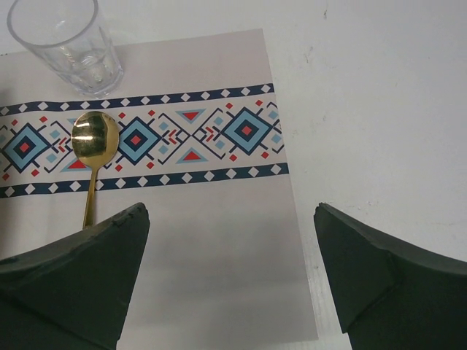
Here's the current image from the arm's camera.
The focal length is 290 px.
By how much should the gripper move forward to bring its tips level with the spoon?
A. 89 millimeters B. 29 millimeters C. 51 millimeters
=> A.
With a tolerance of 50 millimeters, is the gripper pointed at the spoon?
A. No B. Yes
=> A.
